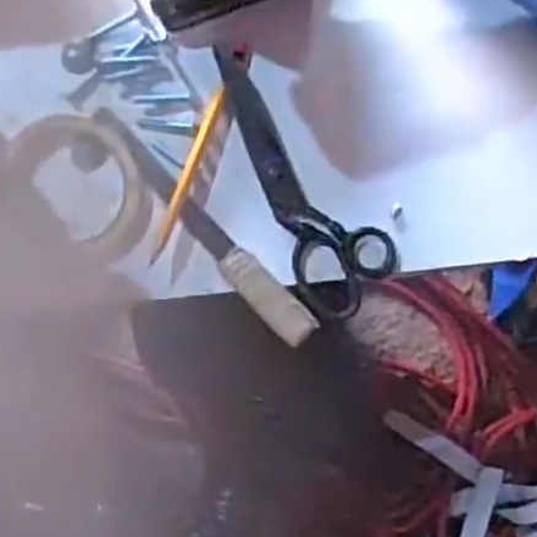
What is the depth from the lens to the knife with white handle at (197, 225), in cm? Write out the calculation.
Edge pixels: (98, 118), (313, 333)
Actual size parallel to the image plane ≈ 20.5 cm
Size in pixels = √((313 - 98)² + (333 - 118)²) = 304 px
Focal length ≈ 800 px
Distance = focal length · actual size / size in pixels = 800 · 20.5 / 304 = 53.9 cm
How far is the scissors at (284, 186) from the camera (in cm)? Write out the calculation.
Edge pixels: (214, 50), (393, 273)
Actual size parallel to the image plane ≈ 19.0 cm
Size in pixels = √((393 - 214)² + (273 - 50)²) = 286 px
Distance = focal length · actual size / size in pixels = 800 · 19.0 / 286 = 53.1 cm
